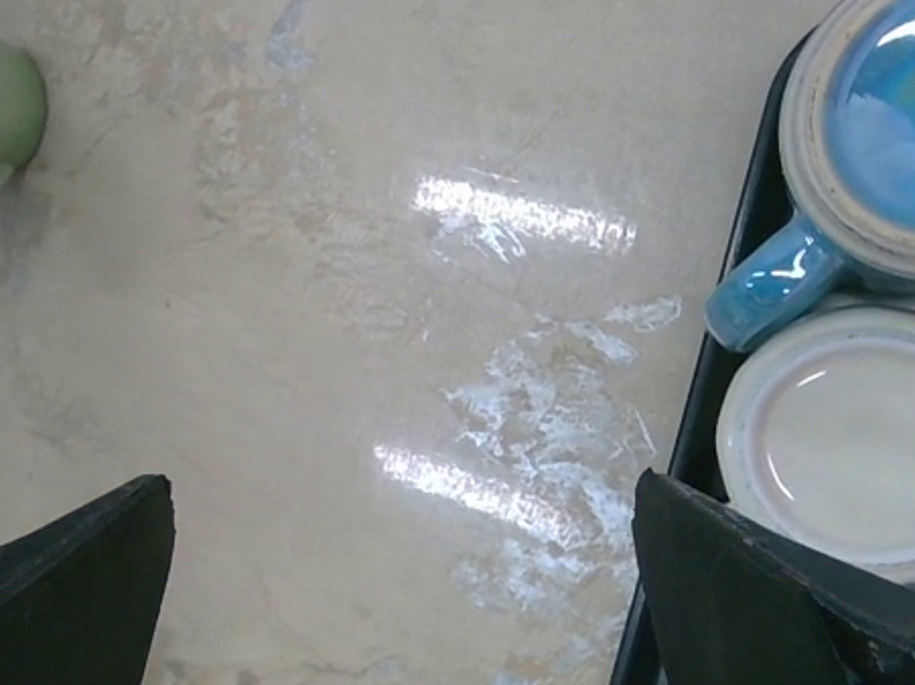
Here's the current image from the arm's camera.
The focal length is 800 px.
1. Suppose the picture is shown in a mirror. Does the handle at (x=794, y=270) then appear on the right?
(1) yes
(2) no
2
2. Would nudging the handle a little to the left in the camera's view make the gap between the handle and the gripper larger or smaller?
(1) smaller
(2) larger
1
